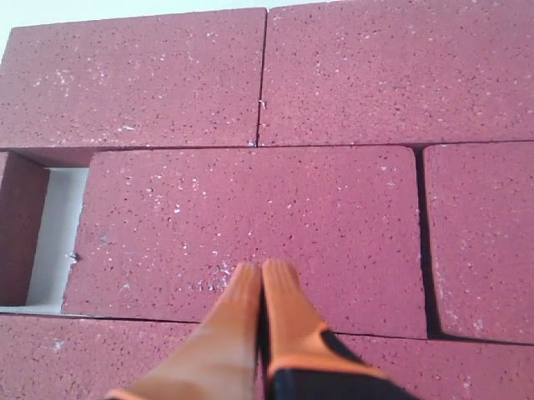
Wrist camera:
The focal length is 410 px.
the brick at pixel [479, 183] L/R of the fingertips: right
the brick at pixel [479, 183] offset from fingertips along pointing direction: 13.3 centimeters
